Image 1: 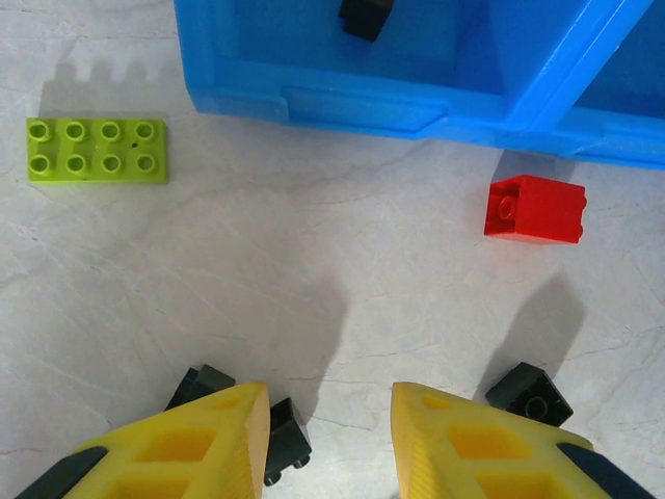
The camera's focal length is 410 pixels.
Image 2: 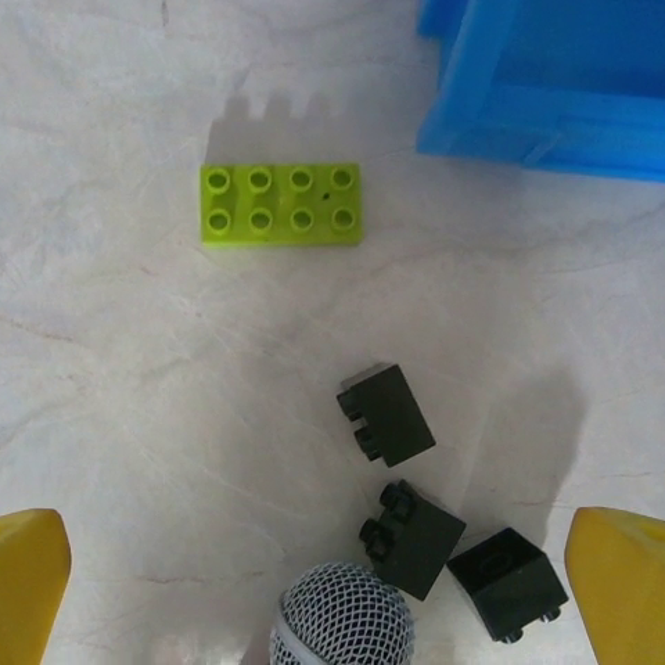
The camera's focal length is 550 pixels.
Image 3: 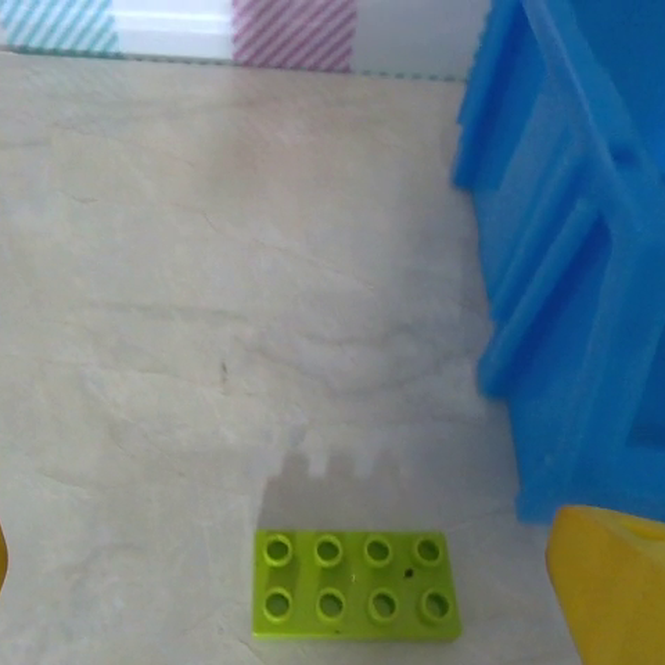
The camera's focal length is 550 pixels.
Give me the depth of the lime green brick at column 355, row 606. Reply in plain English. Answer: It's 164 mm away.
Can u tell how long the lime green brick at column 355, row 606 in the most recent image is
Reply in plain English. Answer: It comes to about 62 mm.
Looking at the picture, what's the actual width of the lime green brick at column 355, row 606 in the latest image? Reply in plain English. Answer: 31 mm wide.
